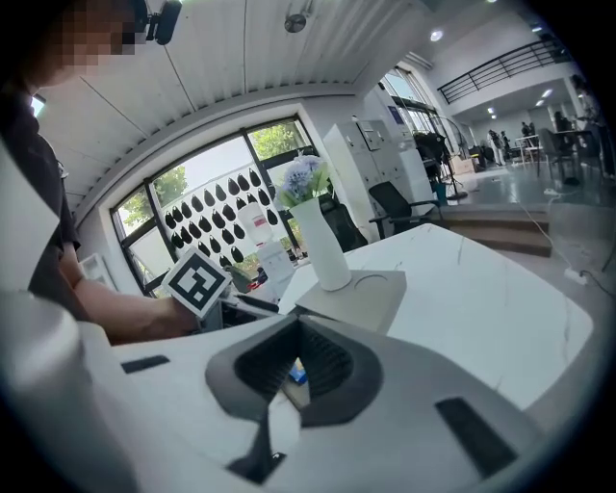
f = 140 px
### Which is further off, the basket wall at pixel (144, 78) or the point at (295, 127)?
not in frame

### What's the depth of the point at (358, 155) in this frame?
1.5m

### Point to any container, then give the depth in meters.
(362, 295), 0.3m

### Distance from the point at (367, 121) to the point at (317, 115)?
0.8m

